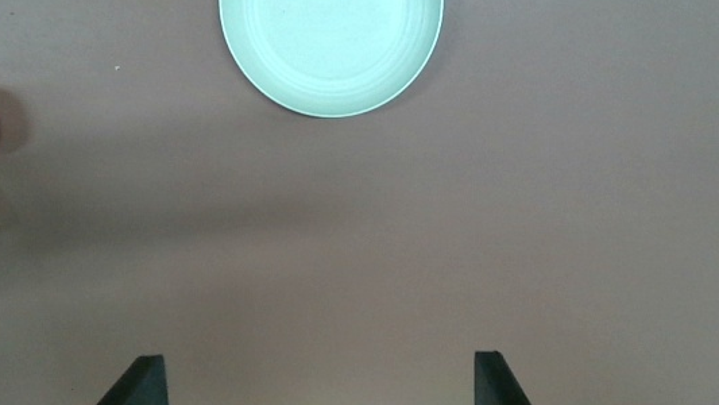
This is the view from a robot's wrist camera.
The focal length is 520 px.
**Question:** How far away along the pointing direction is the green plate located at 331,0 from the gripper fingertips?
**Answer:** 40.1 centimeters

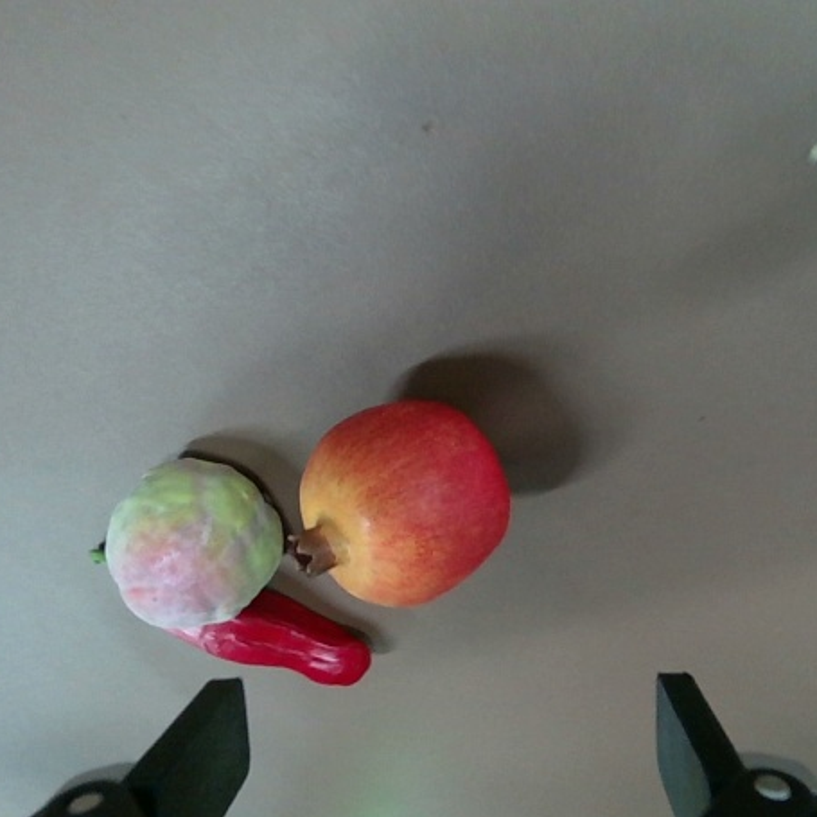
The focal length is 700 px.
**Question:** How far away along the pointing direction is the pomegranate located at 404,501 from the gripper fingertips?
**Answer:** 7.7 centimeters

